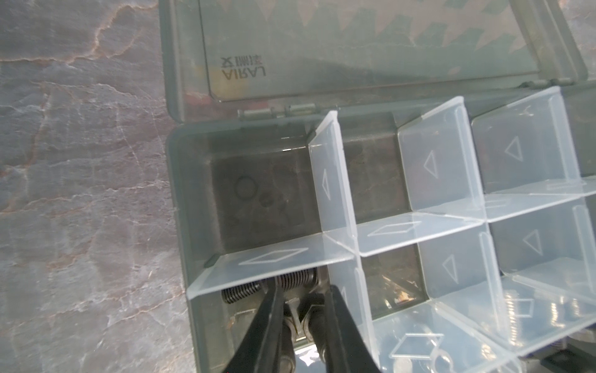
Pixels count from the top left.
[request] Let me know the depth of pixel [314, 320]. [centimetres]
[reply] Its depth is about 12.9 cm.
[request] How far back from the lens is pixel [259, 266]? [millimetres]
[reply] 97 mm or so.
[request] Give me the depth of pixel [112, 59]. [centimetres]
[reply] 13.4 cm or so.
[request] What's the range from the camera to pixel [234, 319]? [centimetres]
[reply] Roughly 13.5 cm from the viewpoint.
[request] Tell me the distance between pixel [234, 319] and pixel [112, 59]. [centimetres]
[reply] It comes to 17.5 cm.
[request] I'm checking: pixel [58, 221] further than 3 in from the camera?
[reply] yes
